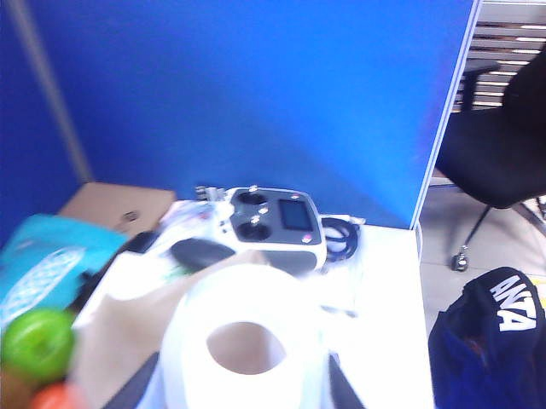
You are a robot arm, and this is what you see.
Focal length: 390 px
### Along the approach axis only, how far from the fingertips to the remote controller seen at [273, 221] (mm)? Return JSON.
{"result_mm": 399}

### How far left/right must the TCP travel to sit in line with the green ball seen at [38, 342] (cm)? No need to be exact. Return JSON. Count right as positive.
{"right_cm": -24}

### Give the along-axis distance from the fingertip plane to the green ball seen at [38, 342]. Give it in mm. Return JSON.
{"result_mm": 211}

